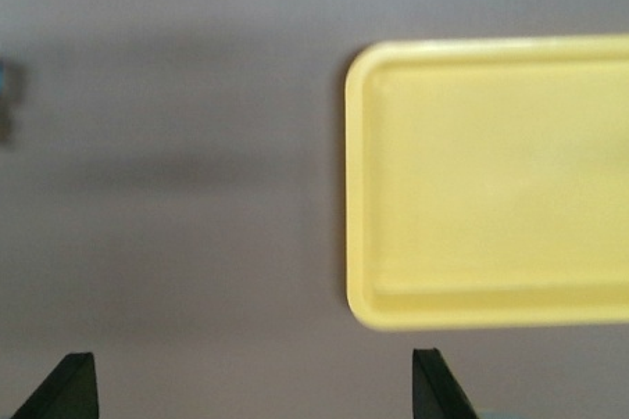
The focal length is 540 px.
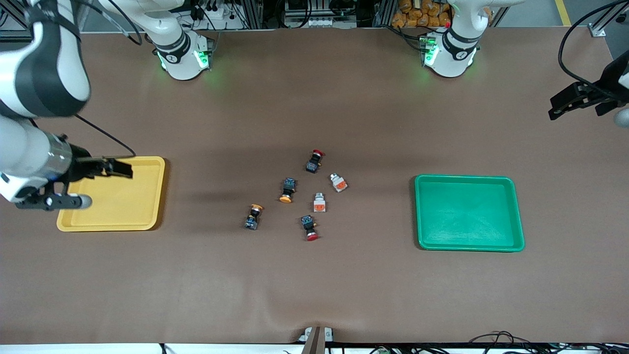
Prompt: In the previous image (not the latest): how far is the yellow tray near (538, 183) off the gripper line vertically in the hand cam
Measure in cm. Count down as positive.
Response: -0.4

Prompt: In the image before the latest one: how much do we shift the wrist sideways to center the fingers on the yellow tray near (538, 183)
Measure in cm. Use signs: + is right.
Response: 24.0

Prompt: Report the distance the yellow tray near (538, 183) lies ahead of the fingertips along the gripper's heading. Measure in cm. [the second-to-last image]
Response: 32.7

